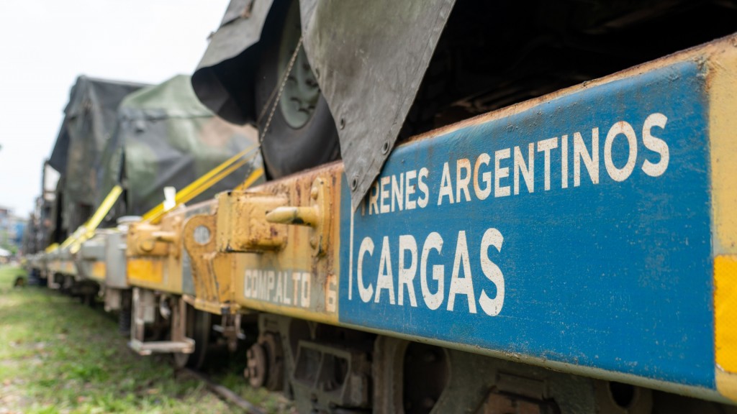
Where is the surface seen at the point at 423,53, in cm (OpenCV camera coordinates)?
(12, -34, 142)

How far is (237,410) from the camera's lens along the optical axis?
13.5 ft

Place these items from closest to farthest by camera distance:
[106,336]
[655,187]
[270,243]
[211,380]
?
[655,187]
[270,243]
[211,380]
[106,336]

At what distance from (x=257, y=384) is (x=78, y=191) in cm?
692

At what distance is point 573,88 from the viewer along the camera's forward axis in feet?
3.31

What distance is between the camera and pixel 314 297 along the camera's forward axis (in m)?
1.79

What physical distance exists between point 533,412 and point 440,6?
37.4 inches

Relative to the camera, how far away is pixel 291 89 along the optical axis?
8.71 feet

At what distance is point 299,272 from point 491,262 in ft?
2.94

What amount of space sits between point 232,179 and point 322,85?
433cm

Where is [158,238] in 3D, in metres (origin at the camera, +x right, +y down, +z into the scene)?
(-1.04, 0.15, 3.19)

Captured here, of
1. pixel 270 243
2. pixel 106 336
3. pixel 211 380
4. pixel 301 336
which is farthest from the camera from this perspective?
pixel 106 336

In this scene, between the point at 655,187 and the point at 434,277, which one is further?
the point at 434,277

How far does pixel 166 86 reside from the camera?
6969 mm

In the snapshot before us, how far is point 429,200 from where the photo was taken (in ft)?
4.27

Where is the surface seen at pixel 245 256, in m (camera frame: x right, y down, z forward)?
(-0.44, 0.18, 2.31)

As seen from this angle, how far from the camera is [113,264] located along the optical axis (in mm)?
4570

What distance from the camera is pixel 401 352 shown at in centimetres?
213

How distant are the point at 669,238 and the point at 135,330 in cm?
393

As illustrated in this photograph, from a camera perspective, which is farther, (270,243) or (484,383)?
(270,243)

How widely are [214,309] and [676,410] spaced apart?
5.29ft

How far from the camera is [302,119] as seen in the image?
102 inches

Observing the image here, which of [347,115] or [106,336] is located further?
[106,336]
